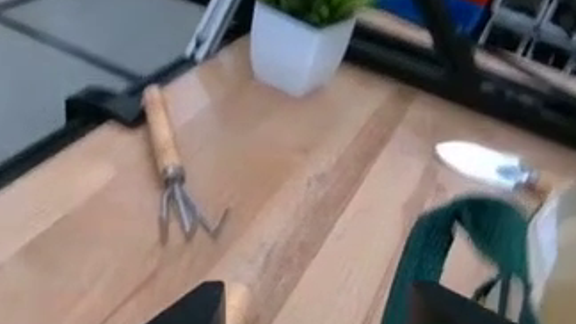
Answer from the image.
Looking from the camera, should the label 'the blade seen at (482, 164) is on the left of the pale wooden handle seen at (239, 296)' be rejected? yes
Would pushing the pale wooden handle seen at (239, 296) toward the blade seen at (482, 164) send it rightward in this image? yes
Would the pale wooden handle seen at (239, 296) need a longer hook than the blade seen at (482, 164) to pull it in to the camera? no
If you crop this photo a little at a time from the bottom edge, which of the blade seen at (482, 164) or the pale wooden handle seen at (239, 296) gets cut off first? the pale wooden handle
Would the pale wooden handle seen at (239, 296) need a longer hook than the blade seen at (482, 164) to pull it in to the camera? no
